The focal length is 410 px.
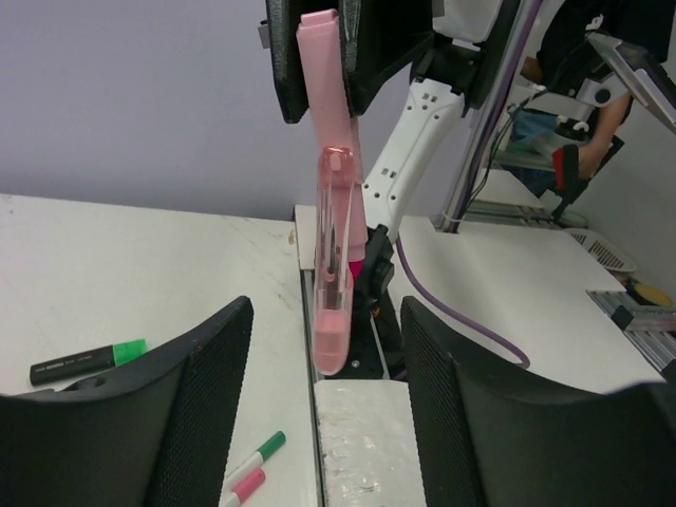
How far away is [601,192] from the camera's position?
258.1cm

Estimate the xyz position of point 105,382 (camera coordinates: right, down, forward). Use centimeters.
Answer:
(-4.6, 2.4, 7.8)

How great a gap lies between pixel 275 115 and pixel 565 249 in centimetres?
64.5

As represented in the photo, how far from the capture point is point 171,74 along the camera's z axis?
620 millimetres

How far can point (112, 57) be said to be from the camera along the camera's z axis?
1.955 ft

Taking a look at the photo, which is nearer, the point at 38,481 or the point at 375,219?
the point at 38,481

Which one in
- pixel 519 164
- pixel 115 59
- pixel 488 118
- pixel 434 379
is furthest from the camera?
pixel 519 164

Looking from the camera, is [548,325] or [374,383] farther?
[548,325]

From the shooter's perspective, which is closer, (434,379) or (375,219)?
(434,379)

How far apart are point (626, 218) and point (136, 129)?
2.662 meters

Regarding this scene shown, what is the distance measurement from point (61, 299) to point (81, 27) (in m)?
0.381

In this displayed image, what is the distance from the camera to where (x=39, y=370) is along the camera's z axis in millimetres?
398

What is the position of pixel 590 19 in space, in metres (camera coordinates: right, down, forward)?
(0.778, -0.748, 1.284)

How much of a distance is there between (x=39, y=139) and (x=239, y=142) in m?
0.309

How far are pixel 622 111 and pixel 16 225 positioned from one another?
4.883ft

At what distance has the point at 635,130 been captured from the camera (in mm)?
2332

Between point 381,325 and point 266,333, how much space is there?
0.154 m

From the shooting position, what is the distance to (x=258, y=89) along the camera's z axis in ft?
2.130

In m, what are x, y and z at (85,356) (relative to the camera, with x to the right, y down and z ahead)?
(-0.266, 0.102, 0.417)

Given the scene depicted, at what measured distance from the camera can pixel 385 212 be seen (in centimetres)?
45.8

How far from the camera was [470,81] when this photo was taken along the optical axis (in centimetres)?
47.2

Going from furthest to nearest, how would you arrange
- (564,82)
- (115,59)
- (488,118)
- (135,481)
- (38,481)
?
(564,82) → (488,118) → (115,59) → (135,481) → (38,481)

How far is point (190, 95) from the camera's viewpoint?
64.0 centimetres
